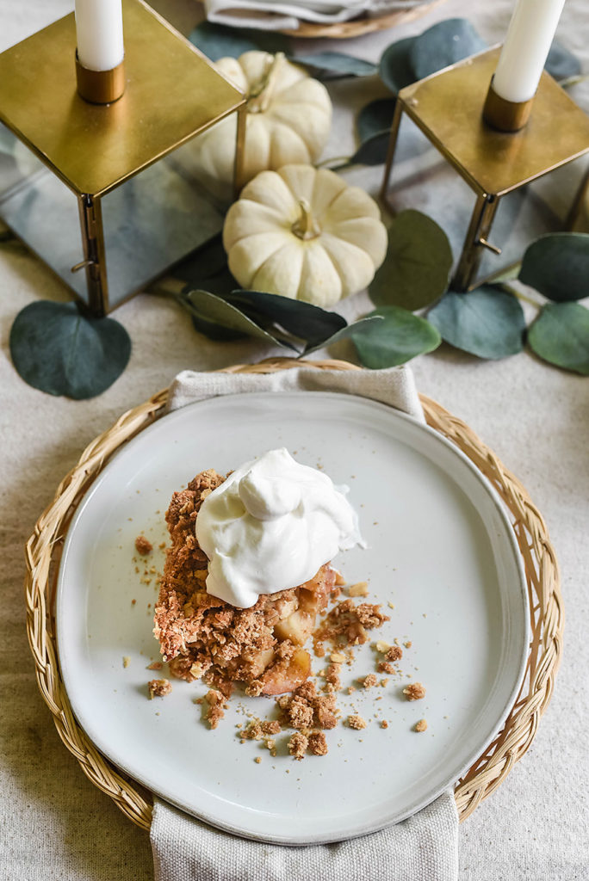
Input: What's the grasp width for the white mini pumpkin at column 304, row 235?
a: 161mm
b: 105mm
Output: b: 105mm
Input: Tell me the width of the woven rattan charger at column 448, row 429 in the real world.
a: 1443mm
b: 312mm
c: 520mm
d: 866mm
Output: b: 312mm
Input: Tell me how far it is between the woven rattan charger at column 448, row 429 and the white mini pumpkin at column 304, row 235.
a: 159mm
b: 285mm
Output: a: 159mm
